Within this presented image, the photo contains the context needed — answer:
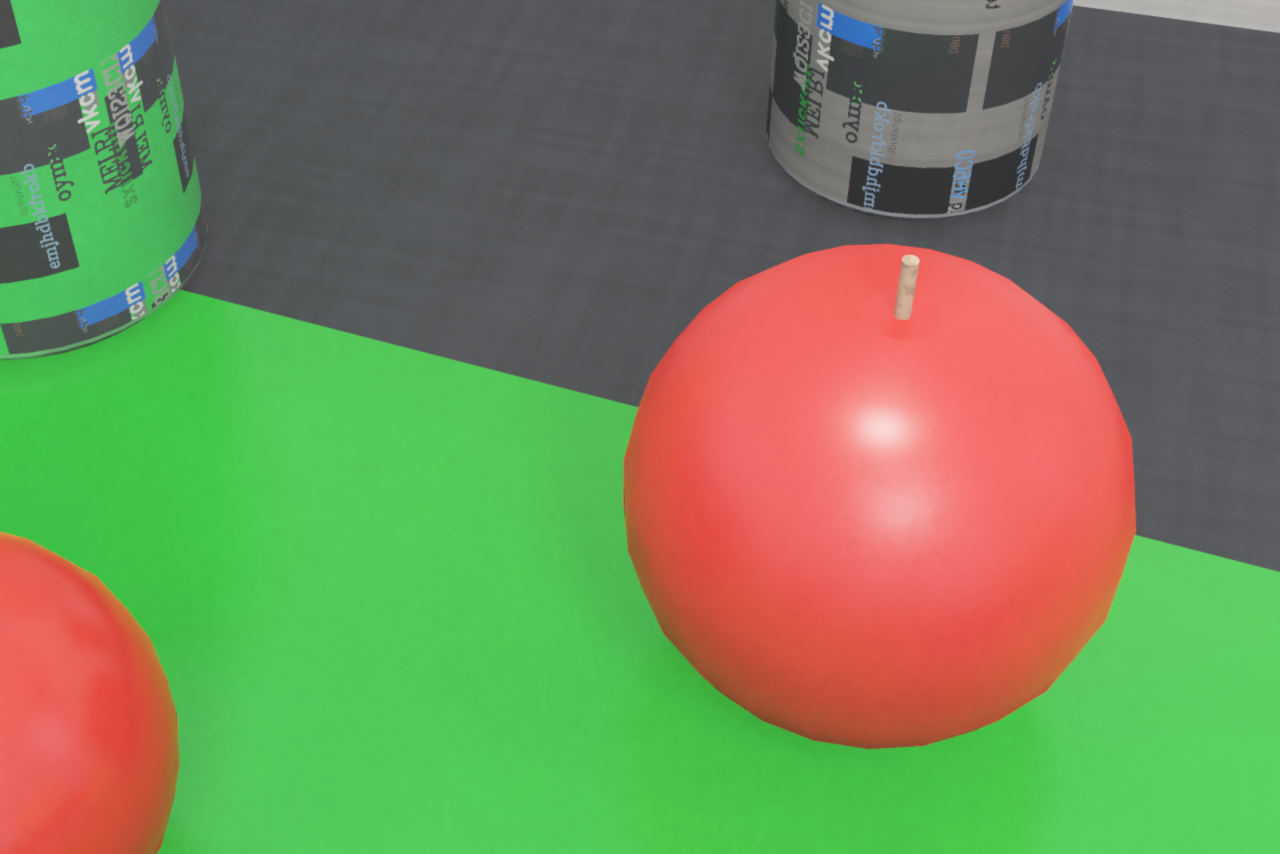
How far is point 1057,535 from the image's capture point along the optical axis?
0.821ft

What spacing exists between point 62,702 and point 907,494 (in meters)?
0.118

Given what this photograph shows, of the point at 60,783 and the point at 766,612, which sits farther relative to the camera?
the point at 766,612

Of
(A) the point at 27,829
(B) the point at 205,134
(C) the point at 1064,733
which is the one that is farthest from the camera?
(B) the point at 205,134

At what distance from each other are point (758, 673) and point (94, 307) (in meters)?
0.171

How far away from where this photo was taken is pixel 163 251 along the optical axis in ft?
1.191

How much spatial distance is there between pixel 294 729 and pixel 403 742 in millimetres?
19

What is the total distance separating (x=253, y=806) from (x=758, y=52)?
252mm

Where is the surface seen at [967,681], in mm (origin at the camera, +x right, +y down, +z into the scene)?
(48, 37, 255)

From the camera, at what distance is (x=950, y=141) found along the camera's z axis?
0.383 m

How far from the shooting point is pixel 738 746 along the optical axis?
29.4 centimetres

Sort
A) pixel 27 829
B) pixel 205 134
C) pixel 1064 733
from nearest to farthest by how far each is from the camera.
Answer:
pixel 27 829 → pixel 1064 733 → pixel 205 134

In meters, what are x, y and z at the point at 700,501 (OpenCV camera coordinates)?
(0.009, 0.011, 0.256)

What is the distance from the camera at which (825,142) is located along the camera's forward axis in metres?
0.393

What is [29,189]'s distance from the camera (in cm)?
33.1

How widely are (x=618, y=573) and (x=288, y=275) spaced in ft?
0.375

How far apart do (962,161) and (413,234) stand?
124 mm

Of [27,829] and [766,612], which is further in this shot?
[766,612]

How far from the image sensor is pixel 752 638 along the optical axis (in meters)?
0.256

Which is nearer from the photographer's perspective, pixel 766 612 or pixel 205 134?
pixel 766 612

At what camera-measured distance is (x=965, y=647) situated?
25.0 centimetres

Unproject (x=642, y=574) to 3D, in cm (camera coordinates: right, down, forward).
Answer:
(0.0, 2.3, 27.5)

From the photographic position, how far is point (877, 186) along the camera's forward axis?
0.393m
